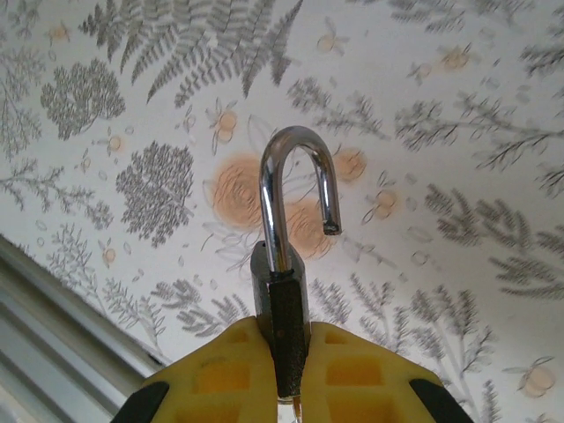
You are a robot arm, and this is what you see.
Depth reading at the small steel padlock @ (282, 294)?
7.9 cm.
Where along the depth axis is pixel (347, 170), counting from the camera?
17.4 cm.
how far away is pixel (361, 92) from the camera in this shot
17.4 cm.
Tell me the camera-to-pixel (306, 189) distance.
18.0 cm.
